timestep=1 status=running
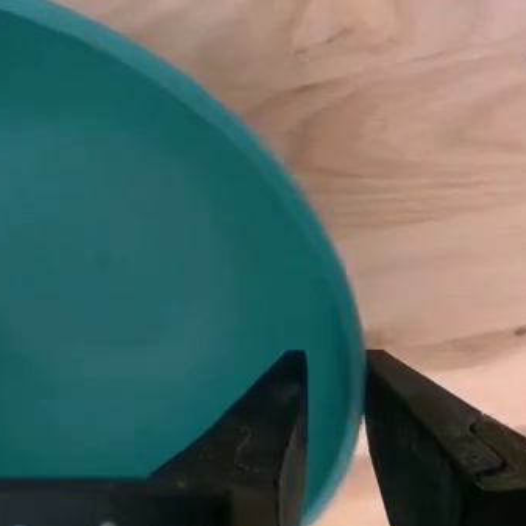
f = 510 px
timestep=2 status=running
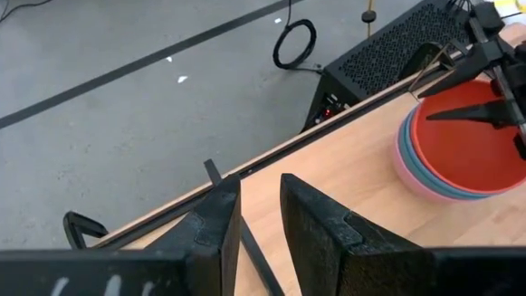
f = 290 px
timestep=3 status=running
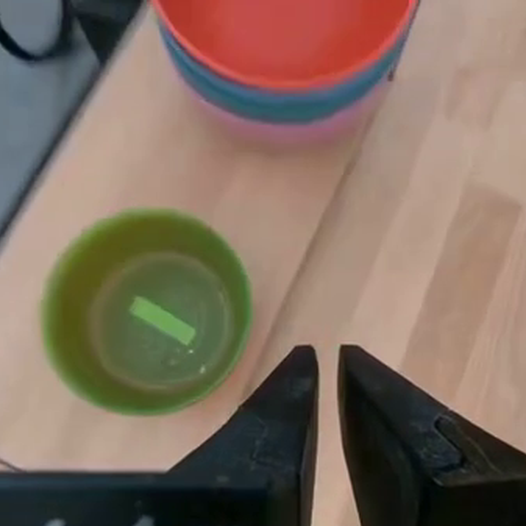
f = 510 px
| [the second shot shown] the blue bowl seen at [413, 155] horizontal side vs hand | right |
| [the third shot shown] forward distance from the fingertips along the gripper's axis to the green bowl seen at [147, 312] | 20.6cm |
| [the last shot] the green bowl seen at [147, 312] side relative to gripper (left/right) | left |
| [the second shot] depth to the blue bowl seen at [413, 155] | 38.9cm |
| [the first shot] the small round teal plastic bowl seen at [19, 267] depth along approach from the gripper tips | 5.4cm |
